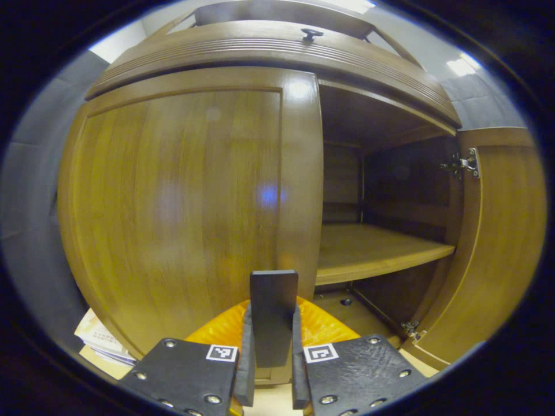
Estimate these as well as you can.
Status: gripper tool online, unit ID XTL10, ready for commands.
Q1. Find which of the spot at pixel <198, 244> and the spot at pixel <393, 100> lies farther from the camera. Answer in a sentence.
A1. Out of the spot at pixel <198, 244> and the spot at pixel <393, 100>, the one further from the camera is the spot at pixel <393, 100>.

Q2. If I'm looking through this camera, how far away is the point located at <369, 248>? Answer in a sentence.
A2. Relative to the camera, the point located at <369, 248> sits at a depth of 267 mm.

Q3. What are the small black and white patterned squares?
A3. They are printed markers stuck on the gripper.

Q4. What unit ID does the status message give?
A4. The unit ID is XTL10.

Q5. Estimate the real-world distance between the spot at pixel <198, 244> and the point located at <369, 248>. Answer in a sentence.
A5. The spot at pixel <198, 244> and the point located at <369, 248> sit about 253 mm from each other.

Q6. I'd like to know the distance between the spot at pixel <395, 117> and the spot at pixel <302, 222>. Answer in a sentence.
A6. From the spot at pixel <395, 117> to the spot at pixel <302, 222> it is 231 mm.

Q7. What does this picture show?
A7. A gripper is in front of a wooden cabinet whose right door is open, showing a shelf inside.

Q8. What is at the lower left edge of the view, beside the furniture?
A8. A stack of papers

